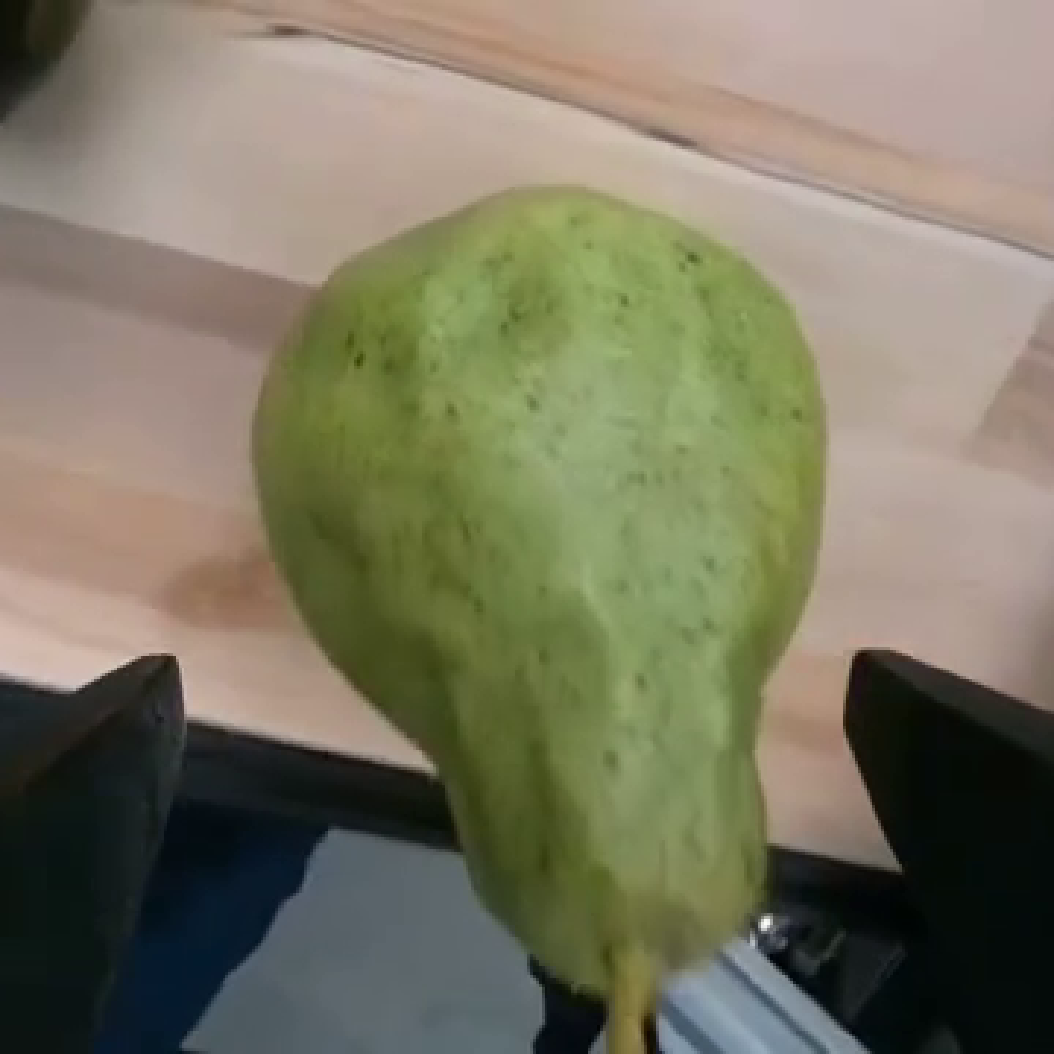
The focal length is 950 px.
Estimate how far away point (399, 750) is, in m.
0.214
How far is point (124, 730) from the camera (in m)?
0.089
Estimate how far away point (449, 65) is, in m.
0.141
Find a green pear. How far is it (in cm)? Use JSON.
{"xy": [554, 572], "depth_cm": 9.5}
